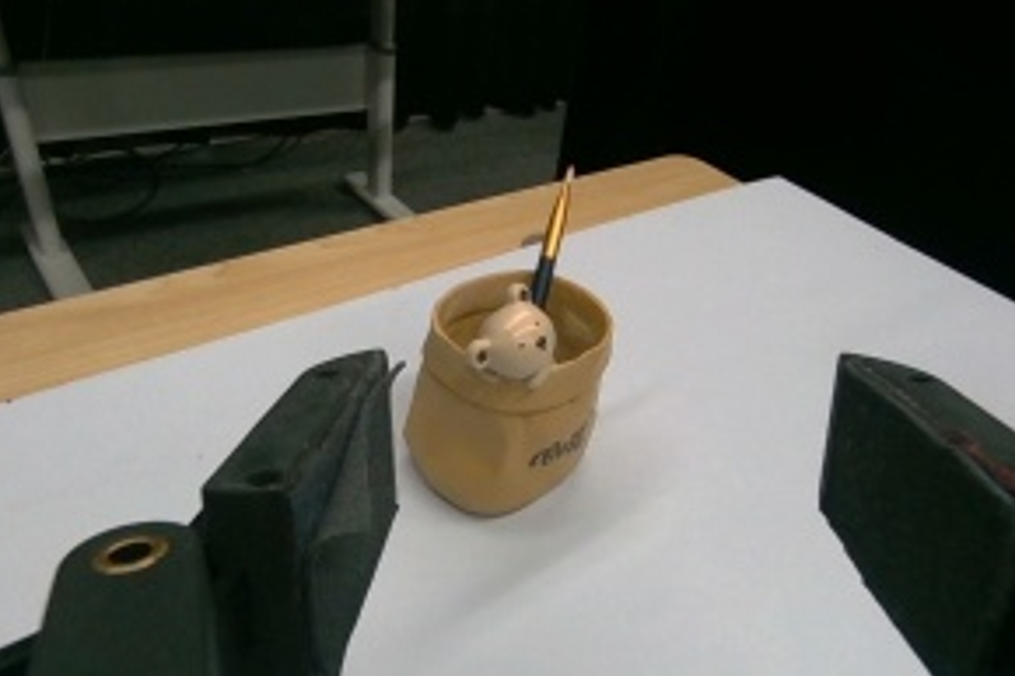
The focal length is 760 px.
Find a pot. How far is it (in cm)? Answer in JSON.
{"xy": [502, 401], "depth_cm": 28.8}
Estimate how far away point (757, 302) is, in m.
0.498
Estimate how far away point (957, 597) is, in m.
0.076
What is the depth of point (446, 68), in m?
2.248
